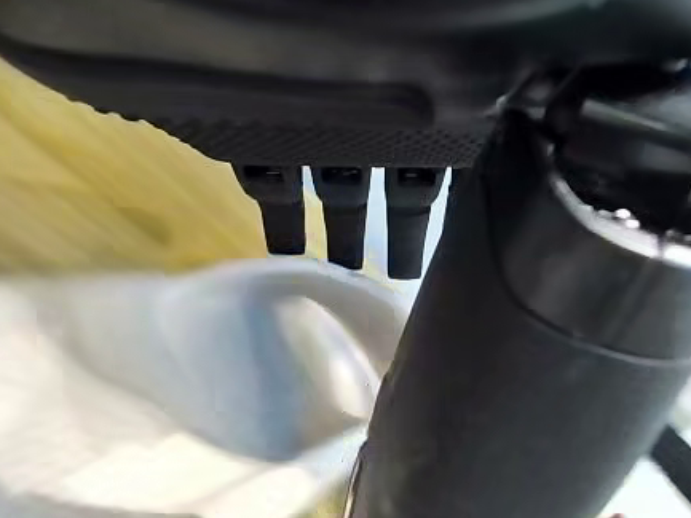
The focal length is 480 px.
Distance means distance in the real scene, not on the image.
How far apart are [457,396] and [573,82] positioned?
45 millimetres

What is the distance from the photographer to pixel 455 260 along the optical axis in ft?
0.22

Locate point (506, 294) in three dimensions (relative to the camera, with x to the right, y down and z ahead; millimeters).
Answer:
(21, 5, 60)

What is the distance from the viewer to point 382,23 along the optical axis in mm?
50

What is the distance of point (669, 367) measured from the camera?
5.9cm

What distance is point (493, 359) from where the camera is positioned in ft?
0.21

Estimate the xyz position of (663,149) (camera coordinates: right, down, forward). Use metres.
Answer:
(0.036, -0.013, 0.052)

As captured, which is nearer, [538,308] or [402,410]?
[538,308]

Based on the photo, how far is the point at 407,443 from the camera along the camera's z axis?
0.268 ft

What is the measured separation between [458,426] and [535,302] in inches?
1.00

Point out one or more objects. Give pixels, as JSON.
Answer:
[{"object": "slipper", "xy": [98, 440]}]

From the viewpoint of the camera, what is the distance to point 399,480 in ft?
0.28

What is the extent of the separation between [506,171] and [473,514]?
0.06m

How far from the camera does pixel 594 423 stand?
2.54 inches

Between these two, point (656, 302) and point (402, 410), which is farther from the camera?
point (402, 410)

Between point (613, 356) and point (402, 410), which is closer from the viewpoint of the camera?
point (613, 356)

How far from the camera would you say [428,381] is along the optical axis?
0.07 metres

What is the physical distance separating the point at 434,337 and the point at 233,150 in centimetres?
4.2
